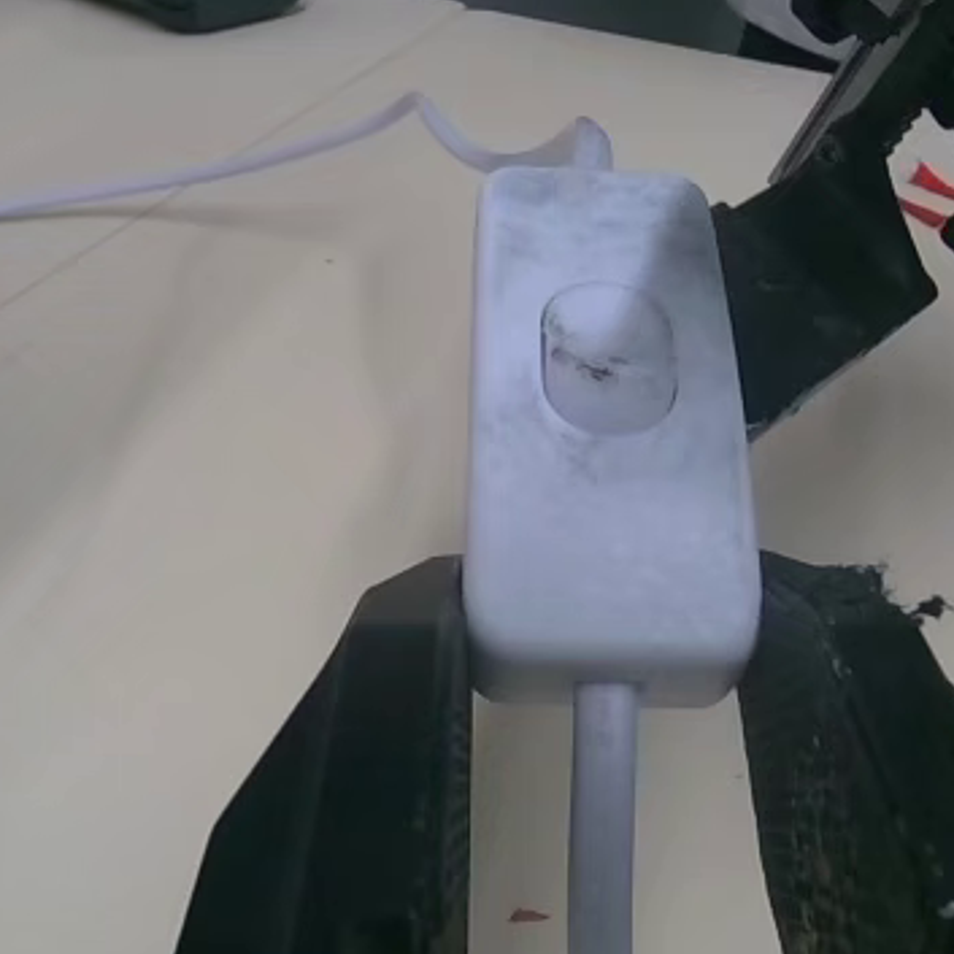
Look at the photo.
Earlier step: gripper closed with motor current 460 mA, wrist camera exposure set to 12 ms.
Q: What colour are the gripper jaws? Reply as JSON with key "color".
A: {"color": "black"}
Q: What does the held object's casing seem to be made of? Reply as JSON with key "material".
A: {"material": "plastic"}
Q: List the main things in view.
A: Inline switch, cable, gripper jaws, table
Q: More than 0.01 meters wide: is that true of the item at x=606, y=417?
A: Yep
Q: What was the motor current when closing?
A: 460 mA
